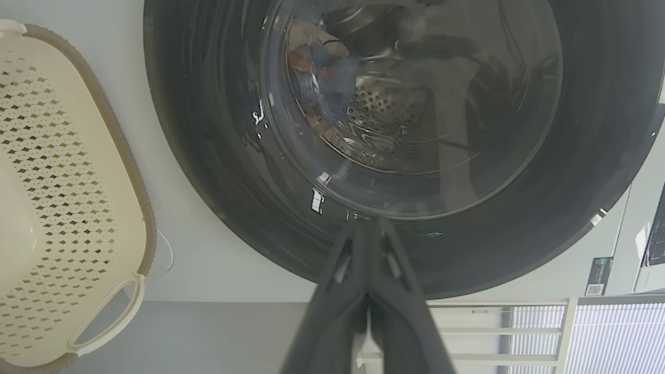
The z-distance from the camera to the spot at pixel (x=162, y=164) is 48 centimeters.
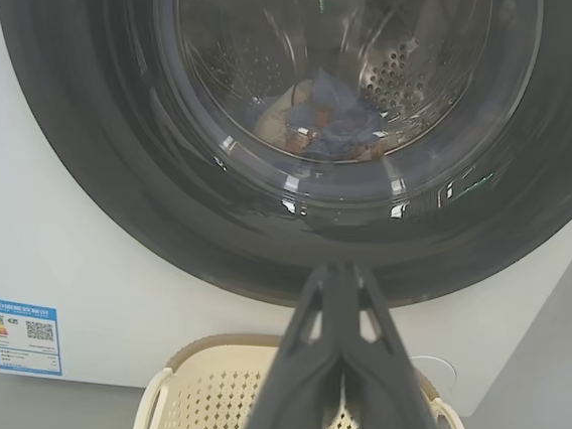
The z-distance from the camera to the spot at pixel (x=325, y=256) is 42 centimeters.
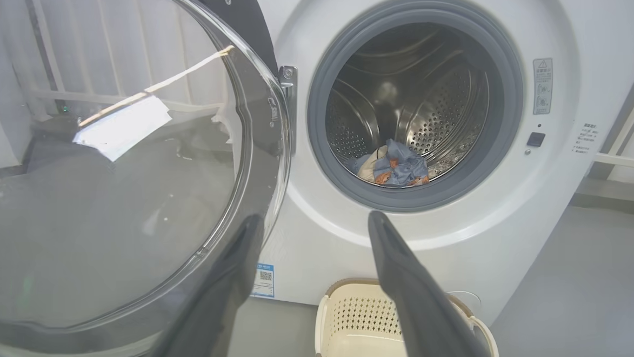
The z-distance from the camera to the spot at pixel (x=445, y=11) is 32 centimeters.
